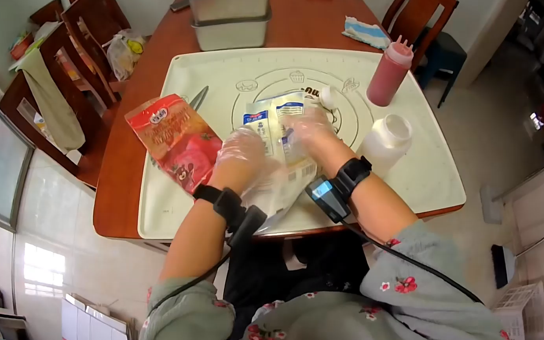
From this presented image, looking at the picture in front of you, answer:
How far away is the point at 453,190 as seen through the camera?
1.425 ft

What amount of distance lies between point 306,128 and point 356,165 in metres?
0.103

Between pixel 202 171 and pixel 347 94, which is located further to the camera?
pixel 347 94

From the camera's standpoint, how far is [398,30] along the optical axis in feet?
3.933

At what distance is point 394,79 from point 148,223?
58.3cm

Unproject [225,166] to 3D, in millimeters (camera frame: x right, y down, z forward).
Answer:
(-64, -5, 330)

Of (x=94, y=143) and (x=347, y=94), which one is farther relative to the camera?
(x=94, y=143)

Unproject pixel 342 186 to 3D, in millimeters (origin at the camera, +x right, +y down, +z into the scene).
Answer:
(100, 24, 333)

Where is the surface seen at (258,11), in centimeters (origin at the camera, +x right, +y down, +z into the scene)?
(-4.2, -40.1, 51.8)

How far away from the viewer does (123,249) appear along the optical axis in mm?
934

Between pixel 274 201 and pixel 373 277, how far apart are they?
20.4 centimetres

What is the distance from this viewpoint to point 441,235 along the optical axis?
1.298 m

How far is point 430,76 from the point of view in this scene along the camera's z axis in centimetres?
143.6

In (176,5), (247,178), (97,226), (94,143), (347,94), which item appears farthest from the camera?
(94,143)

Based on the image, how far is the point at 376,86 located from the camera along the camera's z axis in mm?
494

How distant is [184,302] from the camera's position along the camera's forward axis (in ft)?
0.715

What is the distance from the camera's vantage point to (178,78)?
1.810 feet

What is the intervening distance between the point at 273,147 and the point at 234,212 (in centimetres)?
18.3

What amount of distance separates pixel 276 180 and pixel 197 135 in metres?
0.172

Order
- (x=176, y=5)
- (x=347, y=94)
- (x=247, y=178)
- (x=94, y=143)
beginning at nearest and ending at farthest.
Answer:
1. (x=247, y=178)
2. (x=347, y=94)
3. (x=176, y=5)
4. (x=94, y=143)

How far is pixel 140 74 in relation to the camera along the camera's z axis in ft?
1.890

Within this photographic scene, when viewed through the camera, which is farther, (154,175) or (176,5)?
(176,5)

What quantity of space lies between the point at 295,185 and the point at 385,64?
324mm
